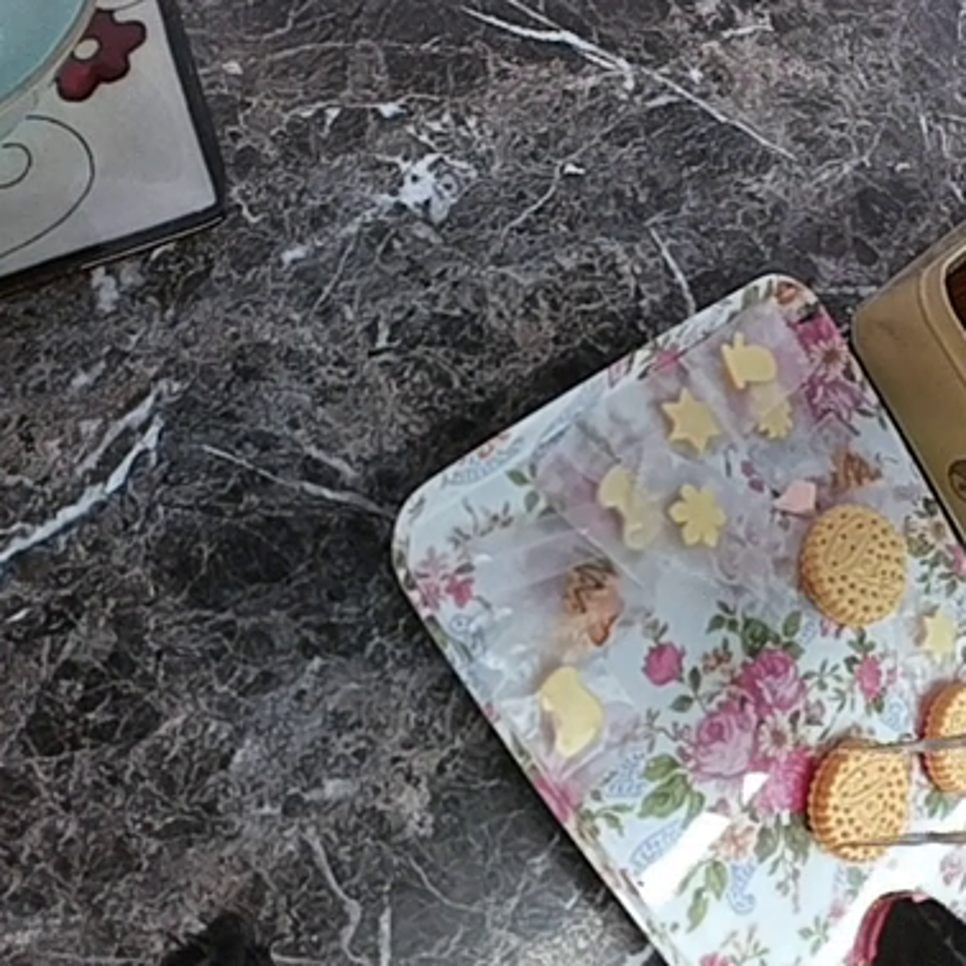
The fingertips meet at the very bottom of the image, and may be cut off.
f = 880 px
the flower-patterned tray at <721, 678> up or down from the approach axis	down
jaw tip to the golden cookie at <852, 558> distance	25.9 cm
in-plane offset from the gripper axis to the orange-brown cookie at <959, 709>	16.5 cm to the right / 13.3 cm down
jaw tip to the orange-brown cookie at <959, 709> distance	30.0 cm
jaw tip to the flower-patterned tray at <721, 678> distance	21.7 cm
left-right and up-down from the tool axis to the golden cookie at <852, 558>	10.8 cm to the right / 6.6 cm down
